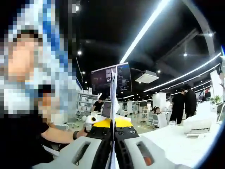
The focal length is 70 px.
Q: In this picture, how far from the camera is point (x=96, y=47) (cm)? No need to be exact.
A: ~224 centimetres
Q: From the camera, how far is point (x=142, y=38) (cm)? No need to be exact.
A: ~177 centimetres
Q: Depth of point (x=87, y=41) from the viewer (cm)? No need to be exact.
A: ~199 centimetres
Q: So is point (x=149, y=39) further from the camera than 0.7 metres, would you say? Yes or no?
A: Yes
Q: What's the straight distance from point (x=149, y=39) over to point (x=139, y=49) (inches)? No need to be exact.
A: ~20 inches
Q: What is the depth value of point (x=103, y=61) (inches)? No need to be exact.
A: ~116 inches
